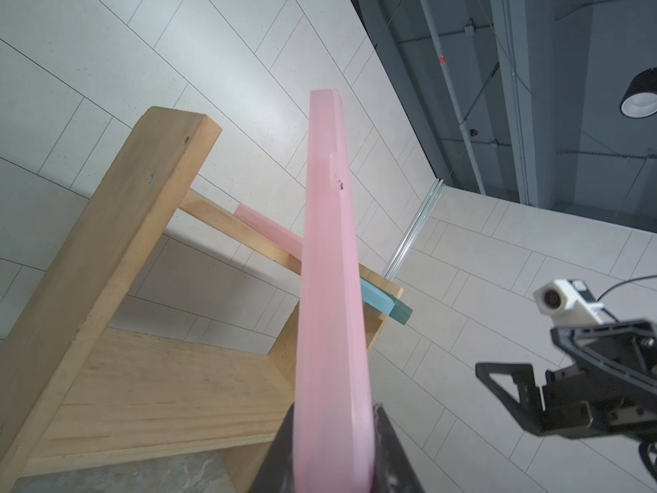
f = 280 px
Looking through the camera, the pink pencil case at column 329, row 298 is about 0.094 metres away.
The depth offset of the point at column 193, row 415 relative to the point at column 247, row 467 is -0.181 metres.
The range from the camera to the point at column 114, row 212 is 0.247 metres.
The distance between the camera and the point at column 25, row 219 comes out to 0.439 metres.
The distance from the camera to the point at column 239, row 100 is 0.551 metres.
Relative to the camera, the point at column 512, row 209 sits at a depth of 0.860 metres.
